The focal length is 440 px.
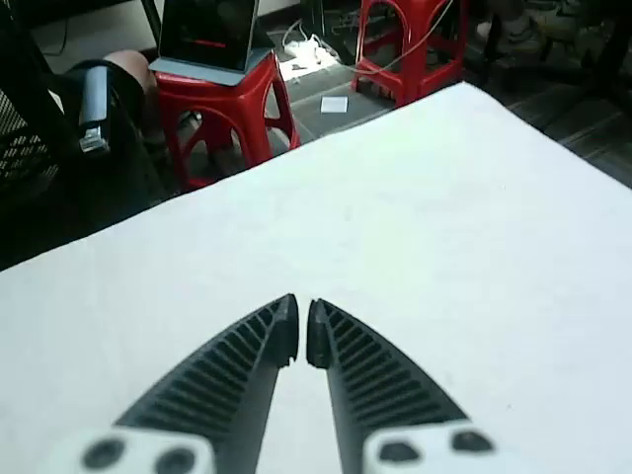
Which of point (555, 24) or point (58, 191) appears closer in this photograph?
point (58, 191)

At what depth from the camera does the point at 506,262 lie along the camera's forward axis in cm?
34.3

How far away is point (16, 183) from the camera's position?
619mm

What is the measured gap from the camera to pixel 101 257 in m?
0.363

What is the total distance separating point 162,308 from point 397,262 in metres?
0.181

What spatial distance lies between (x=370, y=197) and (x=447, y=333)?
14.3 centimetres

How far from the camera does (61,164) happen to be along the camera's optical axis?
636 millimetres

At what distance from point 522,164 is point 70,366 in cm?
40.5

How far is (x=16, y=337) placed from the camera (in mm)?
319

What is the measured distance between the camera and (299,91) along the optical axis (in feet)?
6.129

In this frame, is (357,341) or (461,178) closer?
(357,341)

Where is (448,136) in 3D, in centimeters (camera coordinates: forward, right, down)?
(45.0, 12.3, -10.1)

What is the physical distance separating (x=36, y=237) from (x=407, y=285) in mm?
598

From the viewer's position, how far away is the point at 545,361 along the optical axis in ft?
0.948

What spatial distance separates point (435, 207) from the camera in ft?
1.264

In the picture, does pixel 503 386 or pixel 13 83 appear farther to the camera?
pixel 13 83

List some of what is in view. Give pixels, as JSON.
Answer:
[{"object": "red plastic stool", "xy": [222, 104]}, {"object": "dark laptop", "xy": [207, 24]}]

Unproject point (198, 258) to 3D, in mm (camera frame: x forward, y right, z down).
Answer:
(360, -104, 17)
